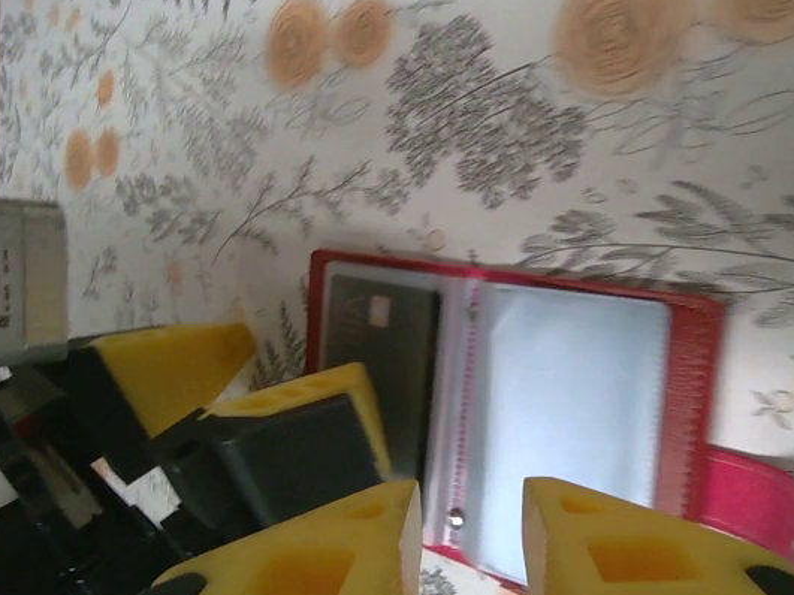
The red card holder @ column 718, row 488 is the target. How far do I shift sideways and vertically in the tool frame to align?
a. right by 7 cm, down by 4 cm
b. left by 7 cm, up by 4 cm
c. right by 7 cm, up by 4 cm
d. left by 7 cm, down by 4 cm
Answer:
a
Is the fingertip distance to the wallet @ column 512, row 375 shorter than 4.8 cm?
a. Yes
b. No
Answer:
b
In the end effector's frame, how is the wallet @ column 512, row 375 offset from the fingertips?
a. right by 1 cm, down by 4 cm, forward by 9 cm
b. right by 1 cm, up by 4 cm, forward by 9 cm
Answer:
a
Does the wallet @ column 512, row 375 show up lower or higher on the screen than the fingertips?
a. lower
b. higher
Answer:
b
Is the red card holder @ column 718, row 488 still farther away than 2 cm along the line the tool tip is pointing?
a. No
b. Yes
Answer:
b
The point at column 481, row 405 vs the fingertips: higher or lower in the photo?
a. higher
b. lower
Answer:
a
